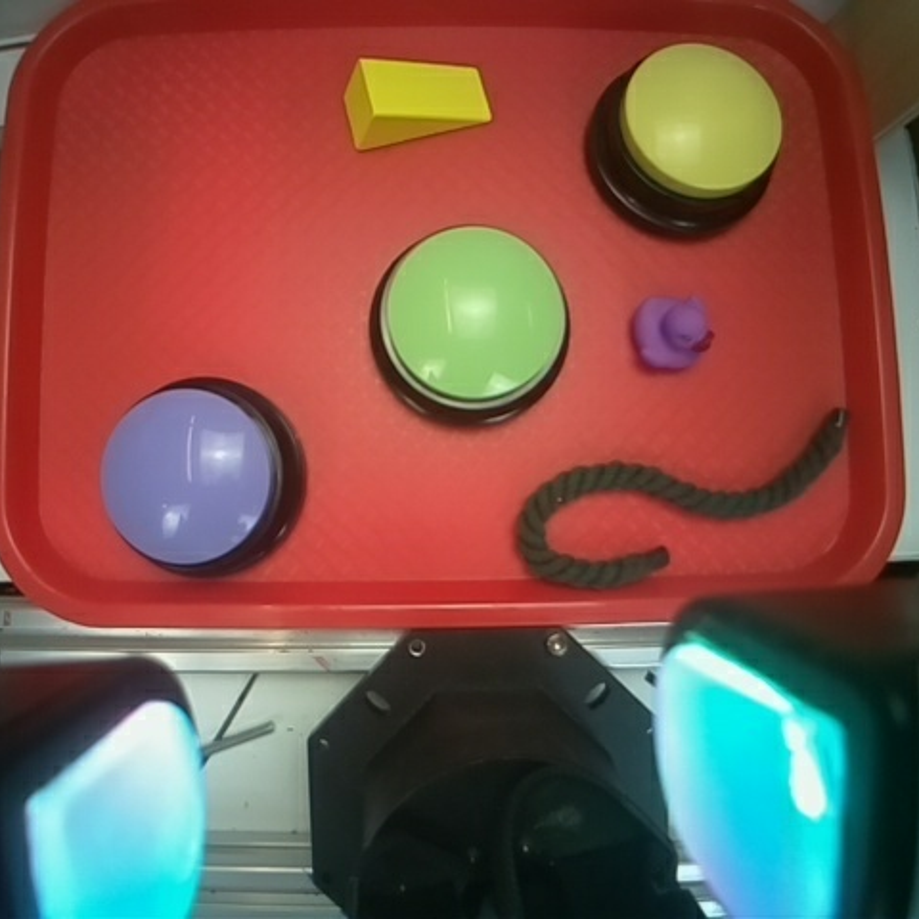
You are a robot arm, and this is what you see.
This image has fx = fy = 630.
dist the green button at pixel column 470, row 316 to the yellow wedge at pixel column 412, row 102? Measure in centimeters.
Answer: 11.0 centimeters
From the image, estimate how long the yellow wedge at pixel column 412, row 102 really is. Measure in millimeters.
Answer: 64 millimeters
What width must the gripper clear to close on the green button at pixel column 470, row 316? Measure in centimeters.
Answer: 7.8 centimeters
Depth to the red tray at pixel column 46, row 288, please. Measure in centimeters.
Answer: 28.2 centimeters
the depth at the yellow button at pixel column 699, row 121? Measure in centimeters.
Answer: 26.3 centimeters
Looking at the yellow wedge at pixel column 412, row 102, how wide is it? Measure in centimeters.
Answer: 3.4 centimeters
